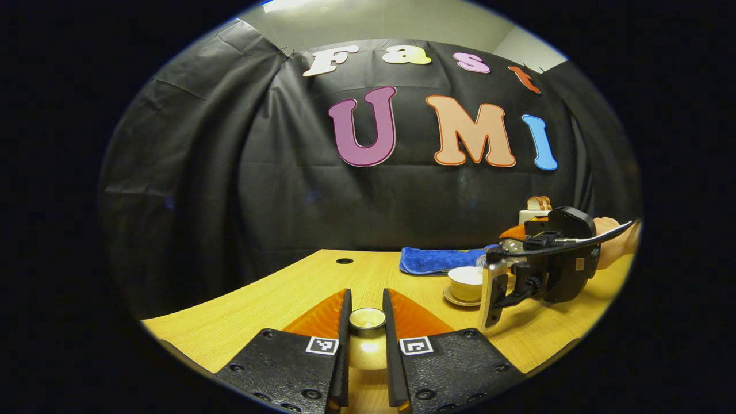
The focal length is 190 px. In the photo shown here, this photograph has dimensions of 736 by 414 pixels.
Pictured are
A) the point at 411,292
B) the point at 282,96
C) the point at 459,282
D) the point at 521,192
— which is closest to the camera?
the point at 459,282

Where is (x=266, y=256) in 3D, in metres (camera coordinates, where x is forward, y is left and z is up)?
(0.593, 0.378, -0.194)

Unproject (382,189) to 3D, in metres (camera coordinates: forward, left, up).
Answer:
(0.641, -0.050, 0.083)

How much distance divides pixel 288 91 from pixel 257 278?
0.929 meters

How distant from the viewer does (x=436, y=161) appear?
0.560 m

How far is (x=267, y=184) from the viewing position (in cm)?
58.5

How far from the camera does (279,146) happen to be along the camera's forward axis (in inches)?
24.30

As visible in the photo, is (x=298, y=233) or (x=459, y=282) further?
(x=298, y=233)

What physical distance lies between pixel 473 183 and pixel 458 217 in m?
0.147

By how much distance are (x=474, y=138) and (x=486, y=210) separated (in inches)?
11.59

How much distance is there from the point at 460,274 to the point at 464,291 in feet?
0.130

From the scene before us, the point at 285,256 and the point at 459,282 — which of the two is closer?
the point at 459,282

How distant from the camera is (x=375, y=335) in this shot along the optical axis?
0.086m

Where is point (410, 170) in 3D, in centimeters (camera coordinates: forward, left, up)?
(60.4, -14.7, 15.4)

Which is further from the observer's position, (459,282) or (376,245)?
(376,245)

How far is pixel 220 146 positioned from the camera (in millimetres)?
441

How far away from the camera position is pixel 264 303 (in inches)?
9.25

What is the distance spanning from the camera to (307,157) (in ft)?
2.170

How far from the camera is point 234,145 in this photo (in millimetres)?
485

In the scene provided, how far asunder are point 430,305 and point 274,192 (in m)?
0.619

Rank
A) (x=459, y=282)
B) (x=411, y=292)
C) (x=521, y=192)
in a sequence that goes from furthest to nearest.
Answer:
(x=521, y=192) > (x=411, y=292) > (x=459, y=282)

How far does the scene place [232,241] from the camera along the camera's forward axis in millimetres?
497

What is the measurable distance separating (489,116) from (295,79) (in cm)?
90.3
